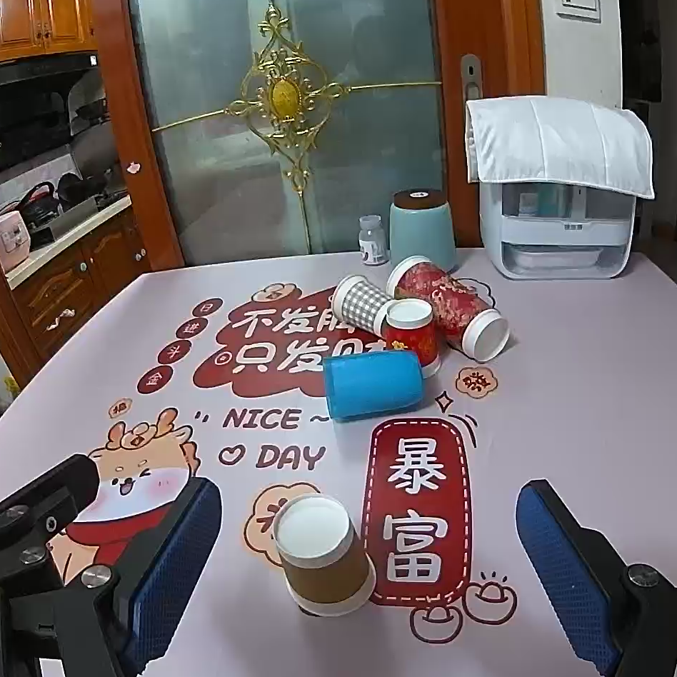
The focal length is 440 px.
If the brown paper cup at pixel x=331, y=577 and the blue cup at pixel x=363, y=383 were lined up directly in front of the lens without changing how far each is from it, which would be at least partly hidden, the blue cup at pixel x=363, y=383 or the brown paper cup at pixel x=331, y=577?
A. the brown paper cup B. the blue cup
B. the blue cup

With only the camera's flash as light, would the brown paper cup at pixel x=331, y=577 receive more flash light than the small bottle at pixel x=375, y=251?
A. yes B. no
A. yes

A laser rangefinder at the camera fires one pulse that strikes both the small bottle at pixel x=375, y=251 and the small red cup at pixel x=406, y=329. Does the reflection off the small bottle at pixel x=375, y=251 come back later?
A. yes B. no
A. yes

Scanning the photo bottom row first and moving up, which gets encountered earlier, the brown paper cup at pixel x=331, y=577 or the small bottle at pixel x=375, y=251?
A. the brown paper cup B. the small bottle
A. the brown paper cup

